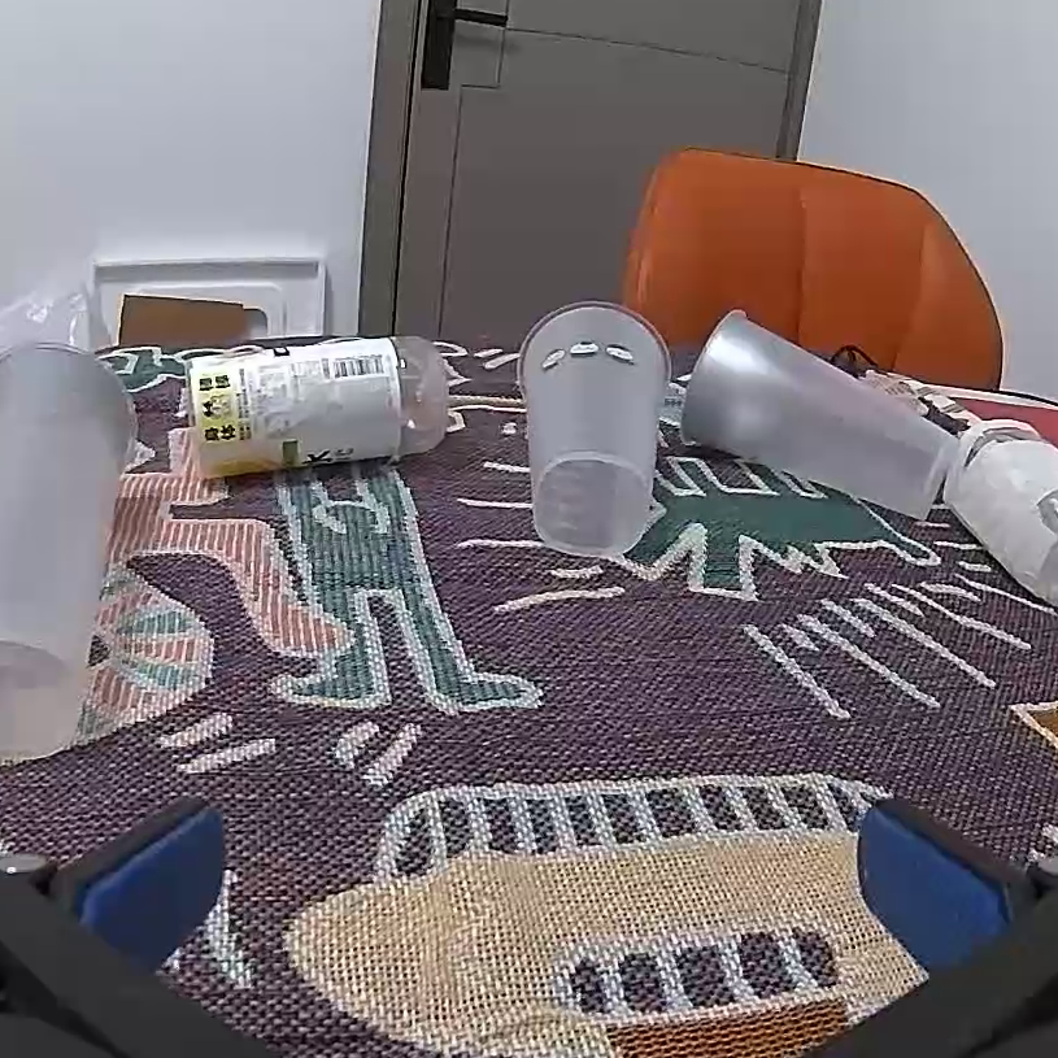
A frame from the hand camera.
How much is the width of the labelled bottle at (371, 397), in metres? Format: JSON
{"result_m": 0.061}
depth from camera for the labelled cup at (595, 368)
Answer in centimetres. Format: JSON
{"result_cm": 48.6}
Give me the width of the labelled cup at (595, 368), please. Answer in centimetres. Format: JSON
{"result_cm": 6.2}
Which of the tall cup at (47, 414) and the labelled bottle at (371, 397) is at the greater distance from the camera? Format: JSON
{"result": "labelled bottle"}
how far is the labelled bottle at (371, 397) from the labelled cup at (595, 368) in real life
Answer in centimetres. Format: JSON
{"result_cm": 11.4}
